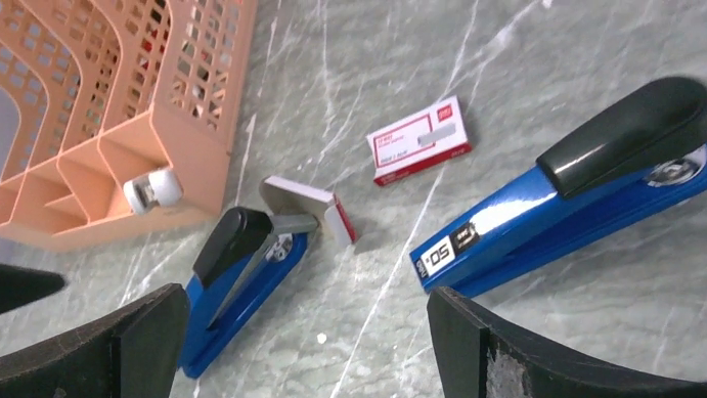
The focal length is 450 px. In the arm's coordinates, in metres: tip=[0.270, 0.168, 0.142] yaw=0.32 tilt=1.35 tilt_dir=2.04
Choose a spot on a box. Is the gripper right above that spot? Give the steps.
Box: at (423, 140)
Where the gripper would land: (450, 358)
Gap right in the image ~ 0.005 m, after correcting for the viewing angle (in raw pixels, the point is left of the landing spot)
Gap up in the image ~ 0.139 m
Image right, in the arm's axes = (cos(yaw), sin(yaw)) = (cos(0.32), sin(0.32)) = (0.949, 0.315)
Image up, in the arm's axes = (-sin(yaw), cos(yaw)) = (-0.315, 0.949)
Move = gap right * image right + gap up * image up = 0.005 * (0.949, 0.315) + 0.139 * (-0.315, 0.949) = (-0.039, 0.133) m
New position = tip + move = (0.270, 0.168) + (-0.039, 0.133) = (0.231, 0.301) m
Distance to move = sqrt((-0.039)**2 + 0.133**2) = 0.139 m
Lined up (within 0.02 m)? 0.139 >= 0.02, so no
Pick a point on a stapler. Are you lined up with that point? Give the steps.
Stapler: at (639, 159)
Where the gripper would land: (450, 358)
Gap right in the image ~ 0.109 m
Gap up in the image ~ 0.061 m
Image right, in the arm's axes = (cos(yaw), sin(yaw)) = (cos(0.32), sin(0.32)) = (0.949, 0.315)
Image up, in the arm's axes = (-sin(yaw), cos(yaw)) = (-0.315, 0.949)
Move = gap right * image right + gap up * image up = 0.109 * (0.949, 0.315) + 0.061 * (-0.315, 0.949) = (0.084, 0.092) m
New position = tip + move = (0.270, 0.168) + (0.084, 0.092) = (0.354, 0.260) m
Distance to move = sqrt(0.084**2 + 0.092**2) = 0.125 m
Lined up (within 0.02 m)? 0.125 >= 0.02, so no
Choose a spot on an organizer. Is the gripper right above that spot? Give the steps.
Organizer: at (119, 72)
Where the gripper would land: (450, 358)
Gap right in the image ~ -0.263 m
Gap up in the image ~ 0.288 m
Image right, in the arm's axes = (cos(yaw), sin(yaw)) = (cos(0.32), sin(0.32)) = (0.949, 0.315)
Image up, in the arm's axes = (-sin(yaw), cos(yaw)) = (-0.315, 0.949)
Move = gap right * image right + gap up * image up = -0.263 * (0.949, 0.315) + 0.288 * (-0.315, 0.949) = (-0.340, 0.190) m
New position = tip + move = (0.270, 0.168) + (-0.340, 0.190) = (-0.070, 0.358) m
Distance to move = sqrt((-0.340)**2 + 0.190**2) = 0.389 m
Lined up (within 0.02 m)? 0.389 >= 0.02, so no
